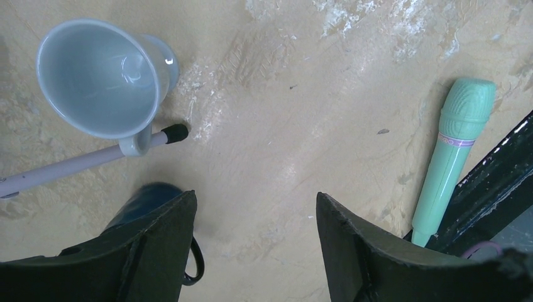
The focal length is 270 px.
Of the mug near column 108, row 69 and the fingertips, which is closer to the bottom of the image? the fingertips
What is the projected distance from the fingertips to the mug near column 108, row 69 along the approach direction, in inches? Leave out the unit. 5.2
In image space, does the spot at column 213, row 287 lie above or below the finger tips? below
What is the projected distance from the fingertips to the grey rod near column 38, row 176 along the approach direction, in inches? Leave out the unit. 1.8
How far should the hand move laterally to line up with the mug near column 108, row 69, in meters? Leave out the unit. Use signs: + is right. -0.135
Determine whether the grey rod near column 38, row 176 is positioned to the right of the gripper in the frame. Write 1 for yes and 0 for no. 0
